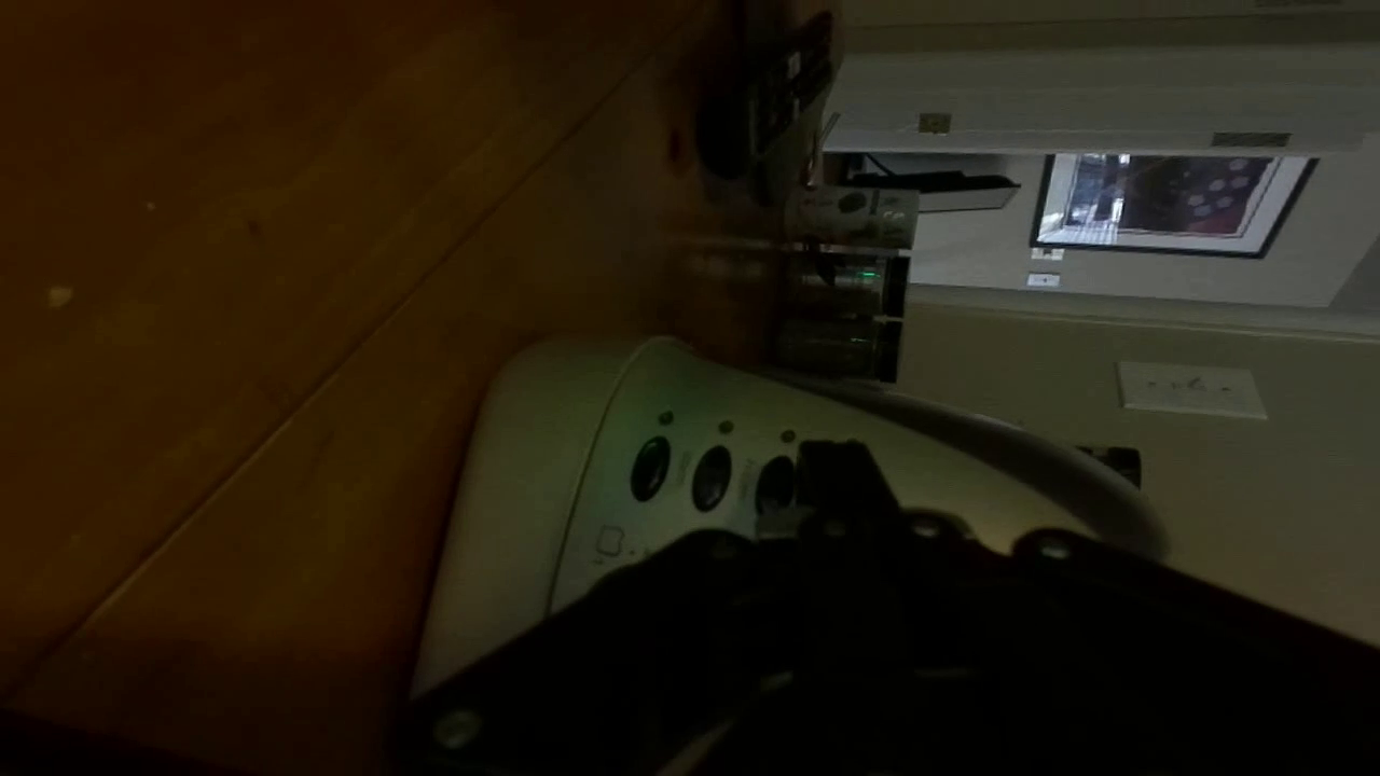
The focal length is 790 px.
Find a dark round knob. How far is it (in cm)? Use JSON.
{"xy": [653, 456], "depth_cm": 19.5}
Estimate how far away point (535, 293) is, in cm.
25.0
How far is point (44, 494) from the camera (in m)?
0.119
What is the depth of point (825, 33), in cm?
47.6
